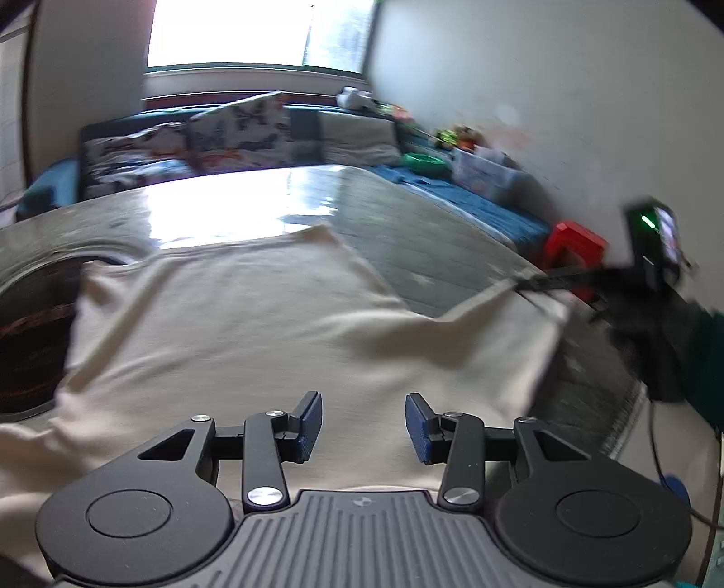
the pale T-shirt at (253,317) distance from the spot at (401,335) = 0.115 m
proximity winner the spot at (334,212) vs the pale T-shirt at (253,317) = the pale T-shirt at (253,317)
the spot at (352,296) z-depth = 0.295 m
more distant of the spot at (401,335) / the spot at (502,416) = the spot at (401,335)
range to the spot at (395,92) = 2.502 m
